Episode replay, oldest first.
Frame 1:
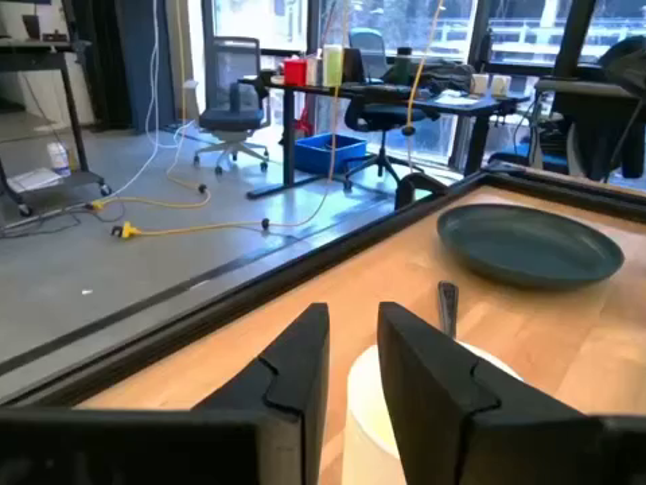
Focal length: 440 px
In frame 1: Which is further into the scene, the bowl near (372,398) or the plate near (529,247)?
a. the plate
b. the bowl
a.
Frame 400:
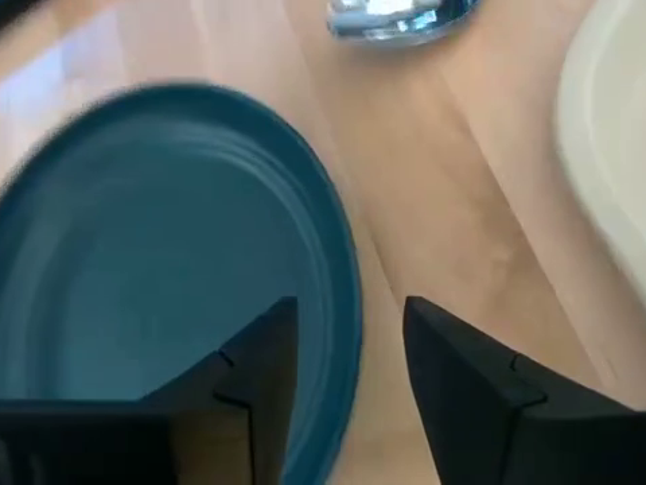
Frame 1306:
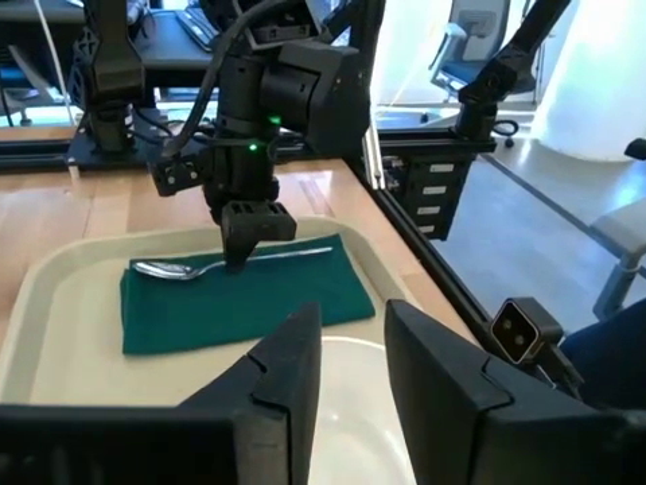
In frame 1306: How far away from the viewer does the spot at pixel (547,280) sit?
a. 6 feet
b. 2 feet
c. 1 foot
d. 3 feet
a.
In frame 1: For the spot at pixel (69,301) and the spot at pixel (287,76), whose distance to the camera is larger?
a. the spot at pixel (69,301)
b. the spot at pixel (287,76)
b.
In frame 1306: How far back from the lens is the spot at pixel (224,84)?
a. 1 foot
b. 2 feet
a.
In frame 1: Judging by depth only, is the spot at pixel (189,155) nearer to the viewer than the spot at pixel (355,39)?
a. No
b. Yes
a.
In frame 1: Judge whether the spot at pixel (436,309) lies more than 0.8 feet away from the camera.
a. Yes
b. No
a.
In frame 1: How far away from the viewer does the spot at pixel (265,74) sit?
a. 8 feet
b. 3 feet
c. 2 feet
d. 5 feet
a.
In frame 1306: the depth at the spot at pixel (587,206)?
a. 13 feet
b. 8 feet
b.
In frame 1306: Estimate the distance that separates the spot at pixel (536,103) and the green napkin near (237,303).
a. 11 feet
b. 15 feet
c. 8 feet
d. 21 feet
a.
